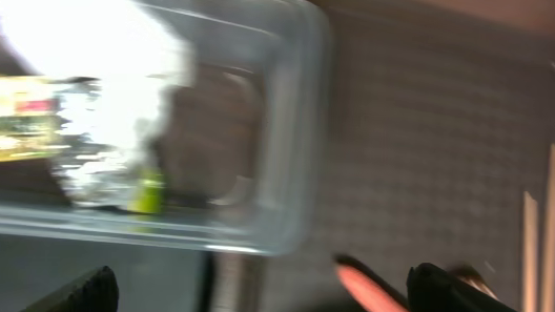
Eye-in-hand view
the spot at pixel (470, 150) vs the spot at pixel (194, 182) nearer: The spot at pixel (194, 182).
distance from camera to the spot at pixel (482, 169): 306 millimeters.
the spot at pixel (289, 140)/the spot at pixel (255, 169) farther from lens: The spot at pixel (255, 169).
Euclidean the spot at pixel (255, 169)–the spot at pixel (470, 150): 191 millimeters.
distance from camera to the spot at pixel (476, 27): 317 millimeters.
line length the spot at pixel (194, 182) to the spot at pixel (539, 82): 328 millimeters.
depth of the spot at pixel (539, 82): 327 millimeters.
